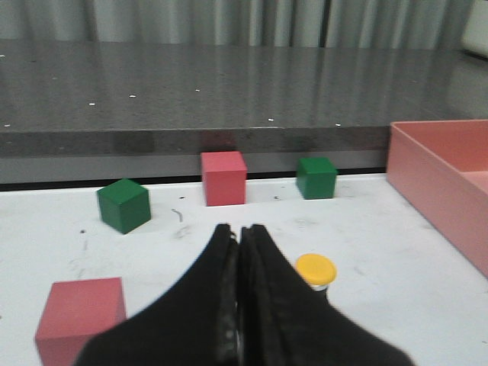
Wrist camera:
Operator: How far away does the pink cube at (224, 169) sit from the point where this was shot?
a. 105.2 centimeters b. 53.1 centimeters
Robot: b
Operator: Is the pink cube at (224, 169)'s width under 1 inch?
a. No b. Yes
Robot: a
